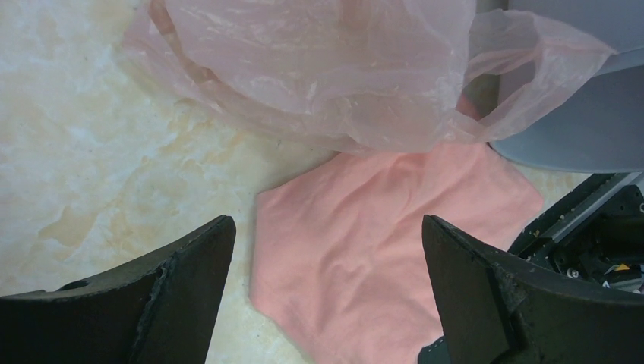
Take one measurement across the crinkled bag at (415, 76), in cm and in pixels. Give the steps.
Actual size ≈ 33.6 cm
Opposite edges: (153, 76), (591, 76)
Size in pixels = 591 − 153 = 438 px
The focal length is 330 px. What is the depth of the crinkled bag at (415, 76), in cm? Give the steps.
Depth = focal length × actual size / size in pixels = 330 × 33.6 / 438 = 25.3 cm
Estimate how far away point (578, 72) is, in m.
0.228
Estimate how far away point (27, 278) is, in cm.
25.5
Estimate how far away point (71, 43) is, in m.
0.278
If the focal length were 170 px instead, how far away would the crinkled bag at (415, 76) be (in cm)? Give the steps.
Depth = focal length × actual size / size in pixels = 170 × 33.6 / 438 = 13.0 cm
